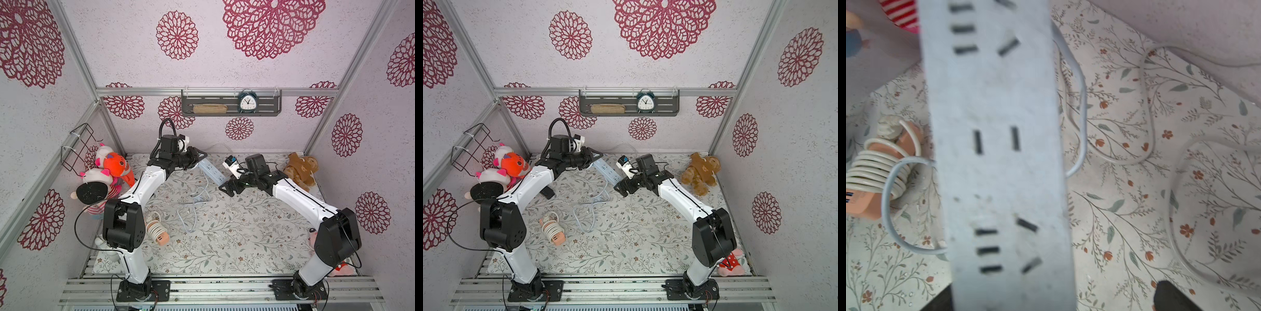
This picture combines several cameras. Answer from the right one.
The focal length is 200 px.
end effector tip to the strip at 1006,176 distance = 6.2 centimetres
